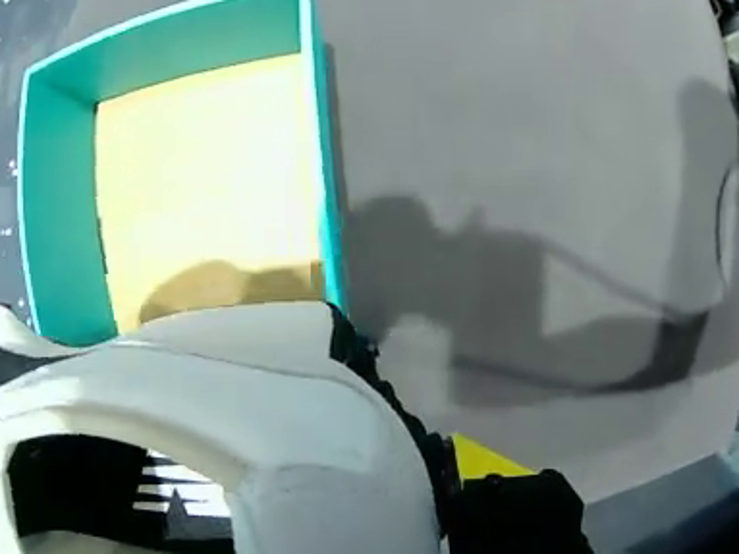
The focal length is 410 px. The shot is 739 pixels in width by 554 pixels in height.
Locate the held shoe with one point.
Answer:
(286,452)

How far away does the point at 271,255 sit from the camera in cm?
41.7

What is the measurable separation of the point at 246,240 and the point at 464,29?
333 millimetres

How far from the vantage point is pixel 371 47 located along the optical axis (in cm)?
39.7

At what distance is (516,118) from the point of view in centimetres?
40.8

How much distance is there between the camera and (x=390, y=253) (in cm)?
42.4

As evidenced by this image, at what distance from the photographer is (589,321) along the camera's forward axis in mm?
436

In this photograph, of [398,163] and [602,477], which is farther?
[602,477]

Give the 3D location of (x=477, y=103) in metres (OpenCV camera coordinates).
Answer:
(0.112, -0.191, 0.406)

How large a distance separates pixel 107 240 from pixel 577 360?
1.904ft

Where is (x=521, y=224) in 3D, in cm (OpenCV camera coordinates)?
(16.5, -5.8, 42.2)

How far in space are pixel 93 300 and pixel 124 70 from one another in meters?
0.25

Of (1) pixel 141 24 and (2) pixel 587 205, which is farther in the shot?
(2) pixel 587 205

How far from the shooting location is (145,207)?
406mm

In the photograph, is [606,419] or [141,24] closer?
[141,24]

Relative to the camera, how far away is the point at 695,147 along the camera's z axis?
410mm

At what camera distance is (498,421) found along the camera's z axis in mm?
450

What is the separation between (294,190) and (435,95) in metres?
0.18
